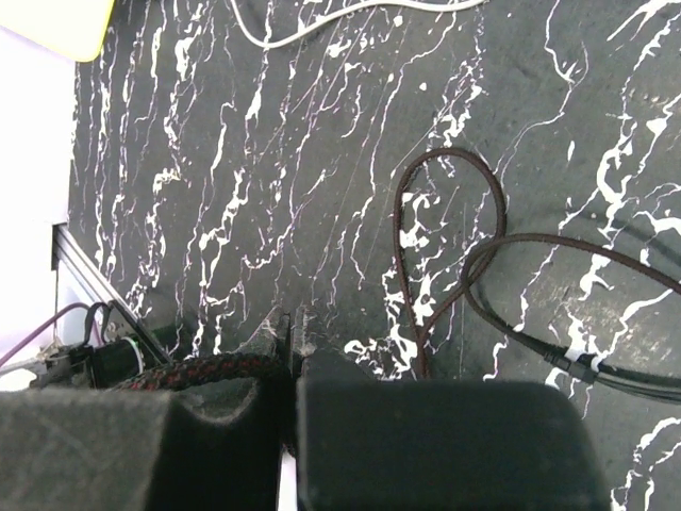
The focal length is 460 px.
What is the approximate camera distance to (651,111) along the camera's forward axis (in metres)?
0.24

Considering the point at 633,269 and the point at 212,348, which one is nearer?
the point at 633,269

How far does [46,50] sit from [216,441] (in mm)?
758

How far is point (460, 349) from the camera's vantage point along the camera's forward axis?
32.3 cm

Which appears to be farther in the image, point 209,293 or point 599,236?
point 209,293

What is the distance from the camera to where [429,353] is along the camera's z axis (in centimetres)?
33.9

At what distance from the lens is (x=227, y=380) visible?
8.3 cm

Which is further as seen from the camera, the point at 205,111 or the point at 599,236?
the point at 205,111

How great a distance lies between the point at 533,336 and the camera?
0.951 ft

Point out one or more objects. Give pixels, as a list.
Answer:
- braided black cable [195,369]

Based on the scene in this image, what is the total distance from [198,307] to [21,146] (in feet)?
1.32

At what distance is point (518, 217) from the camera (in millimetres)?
284

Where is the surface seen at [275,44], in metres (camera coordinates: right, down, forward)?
(-0.054, -0.173, 0.376)

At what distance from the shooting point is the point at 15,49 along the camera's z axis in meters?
0.59

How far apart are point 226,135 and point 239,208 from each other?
7.1cm

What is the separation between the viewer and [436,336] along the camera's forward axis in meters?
0.33

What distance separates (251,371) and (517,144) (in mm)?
242

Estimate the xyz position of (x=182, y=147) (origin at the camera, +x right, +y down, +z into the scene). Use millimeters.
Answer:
(-173, -118, 495)
